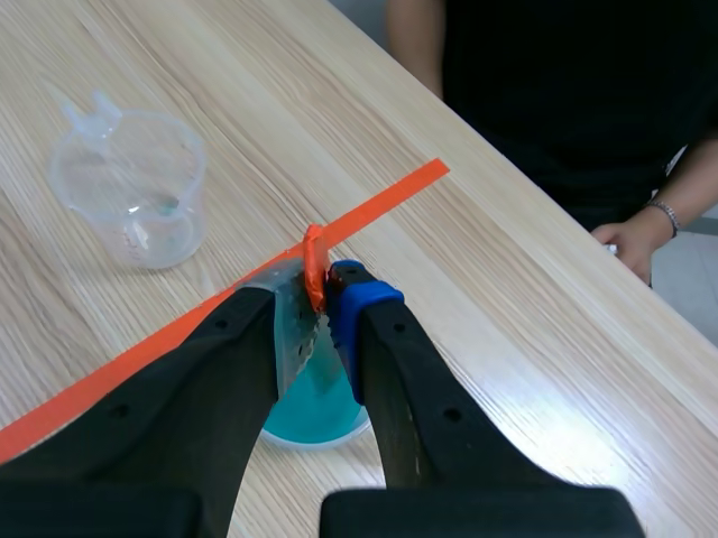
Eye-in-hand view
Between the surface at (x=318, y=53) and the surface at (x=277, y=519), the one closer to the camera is the surface at (x=277, y=519).
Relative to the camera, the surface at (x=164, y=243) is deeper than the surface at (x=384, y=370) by 22 centimetres.
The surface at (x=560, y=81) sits 49 centimetres from the camera.
